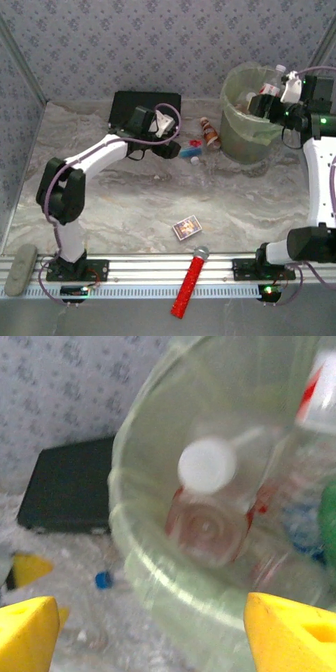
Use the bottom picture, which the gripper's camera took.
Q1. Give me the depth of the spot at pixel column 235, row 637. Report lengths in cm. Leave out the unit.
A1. 14.1

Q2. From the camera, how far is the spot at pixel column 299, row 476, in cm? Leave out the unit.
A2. 23.3

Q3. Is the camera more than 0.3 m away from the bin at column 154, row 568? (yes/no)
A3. no

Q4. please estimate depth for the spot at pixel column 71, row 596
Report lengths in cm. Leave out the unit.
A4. 53.2

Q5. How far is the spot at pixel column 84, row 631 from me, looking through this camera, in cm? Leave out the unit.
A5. 48.9

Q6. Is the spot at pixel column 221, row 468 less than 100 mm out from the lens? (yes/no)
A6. no

